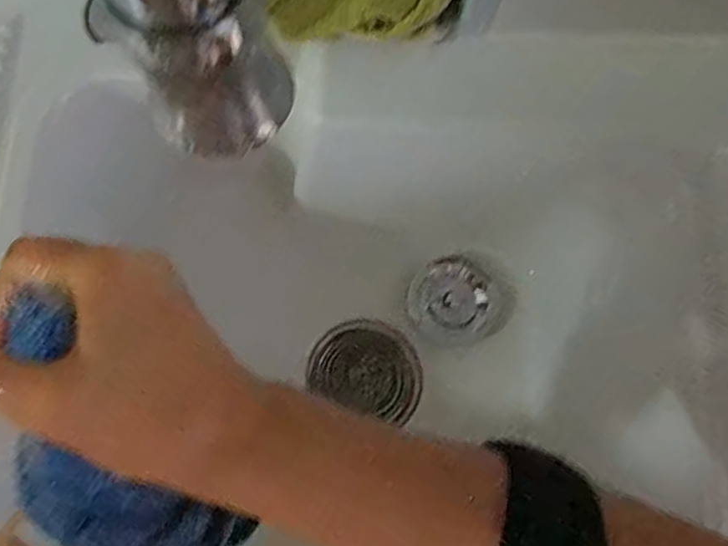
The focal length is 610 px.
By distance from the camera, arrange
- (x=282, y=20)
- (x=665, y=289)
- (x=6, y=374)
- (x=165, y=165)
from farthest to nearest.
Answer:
(x=165, y=165), (x=665, y=289), (x=282, y=20), (x=6, y=374)

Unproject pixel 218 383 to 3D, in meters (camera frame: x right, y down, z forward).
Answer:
(-0.050, 0.037, 0.205)

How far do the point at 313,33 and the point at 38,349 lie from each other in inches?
10.42

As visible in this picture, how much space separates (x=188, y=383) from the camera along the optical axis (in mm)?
200

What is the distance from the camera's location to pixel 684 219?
410 millimetres

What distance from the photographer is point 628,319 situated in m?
0.439

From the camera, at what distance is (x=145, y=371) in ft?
0.638

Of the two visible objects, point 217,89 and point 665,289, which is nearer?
point 217,89

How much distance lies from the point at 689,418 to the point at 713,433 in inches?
0.57

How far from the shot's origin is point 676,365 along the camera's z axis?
0.412 metres

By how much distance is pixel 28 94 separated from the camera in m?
0.422

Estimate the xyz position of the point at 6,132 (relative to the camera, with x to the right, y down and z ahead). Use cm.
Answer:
(-26.3, -10.3, 41.6)

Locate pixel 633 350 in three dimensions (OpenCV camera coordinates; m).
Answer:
(0.179, 0.051, 0.436)

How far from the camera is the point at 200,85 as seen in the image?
11.1cm

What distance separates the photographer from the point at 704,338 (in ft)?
1.319

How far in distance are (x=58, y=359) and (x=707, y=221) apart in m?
0.381

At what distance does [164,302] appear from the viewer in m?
0.204

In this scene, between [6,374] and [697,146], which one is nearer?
[6,374]

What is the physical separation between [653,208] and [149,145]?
36.7 cm

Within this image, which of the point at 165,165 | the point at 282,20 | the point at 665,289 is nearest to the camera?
the point at 282,20

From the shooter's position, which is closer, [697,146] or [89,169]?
[697,146]

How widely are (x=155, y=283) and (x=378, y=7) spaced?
0.238m

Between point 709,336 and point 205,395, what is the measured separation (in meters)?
0.328
